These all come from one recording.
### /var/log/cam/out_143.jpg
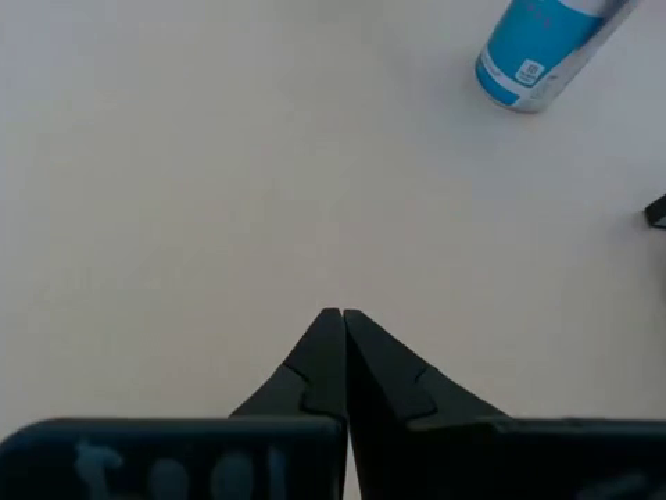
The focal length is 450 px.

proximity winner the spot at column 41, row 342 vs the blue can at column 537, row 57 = The spot at column 41, row 342
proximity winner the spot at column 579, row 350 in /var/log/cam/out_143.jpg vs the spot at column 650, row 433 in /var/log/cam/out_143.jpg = The spot at column 650, row 433 in /var/log/cam/out_143.jpg
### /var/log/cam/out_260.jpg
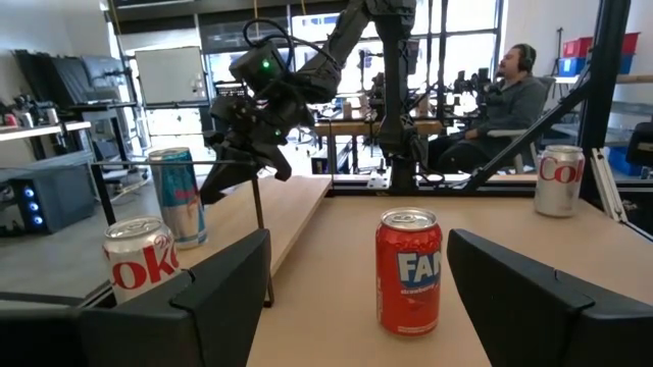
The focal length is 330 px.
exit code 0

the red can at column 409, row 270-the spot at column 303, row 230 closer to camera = The red can at column 409, row 270
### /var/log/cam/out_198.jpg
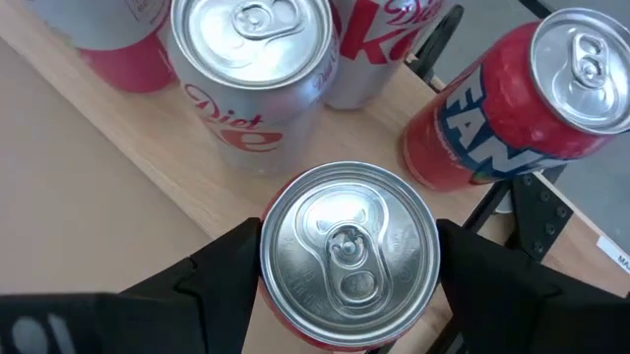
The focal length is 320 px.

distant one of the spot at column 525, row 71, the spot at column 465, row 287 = The spot at column 525, row 71
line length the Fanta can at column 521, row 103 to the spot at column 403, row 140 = 98mm
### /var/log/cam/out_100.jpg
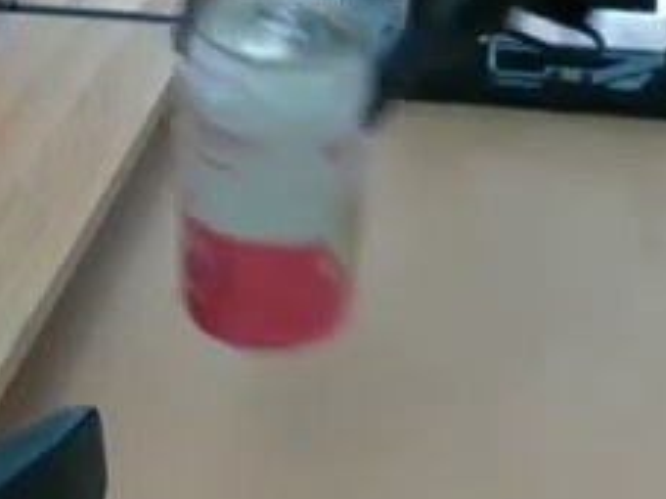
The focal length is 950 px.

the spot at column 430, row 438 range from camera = 405mm
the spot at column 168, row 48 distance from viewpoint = 601mm
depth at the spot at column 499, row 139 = 610mm
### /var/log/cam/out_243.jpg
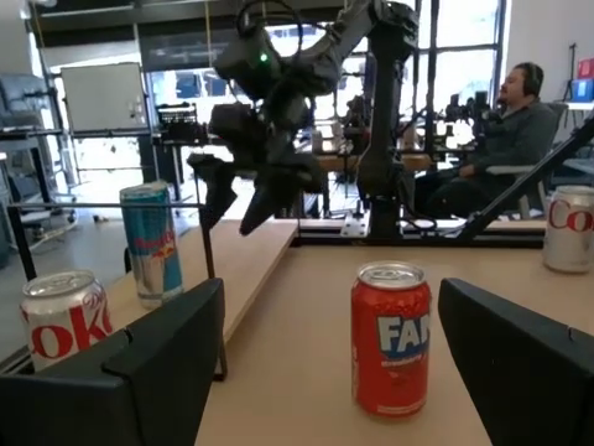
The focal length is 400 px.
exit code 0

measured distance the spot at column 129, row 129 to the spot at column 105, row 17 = 1223mm
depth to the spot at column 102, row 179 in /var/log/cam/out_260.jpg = 398mm
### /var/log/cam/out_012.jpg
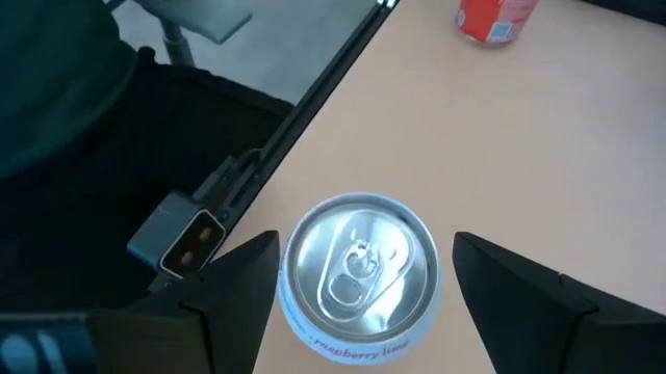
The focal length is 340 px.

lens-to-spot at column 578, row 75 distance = 326mm
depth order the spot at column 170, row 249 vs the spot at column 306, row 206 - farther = The spot at column 306, row 206
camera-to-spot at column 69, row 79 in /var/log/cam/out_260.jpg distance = 3592mm
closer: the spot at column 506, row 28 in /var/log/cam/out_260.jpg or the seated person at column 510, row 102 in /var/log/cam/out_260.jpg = The seated person at column 510, row 102 in /var/log/cam/out_260.jpg
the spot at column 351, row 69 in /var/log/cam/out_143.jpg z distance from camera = 261mm
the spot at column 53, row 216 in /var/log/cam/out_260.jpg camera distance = 2924mm
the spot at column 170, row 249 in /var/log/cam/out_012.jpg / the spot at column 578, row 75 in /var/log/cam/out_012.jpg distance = 384mm
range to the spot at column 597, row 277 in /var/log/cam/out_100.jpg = 493mm
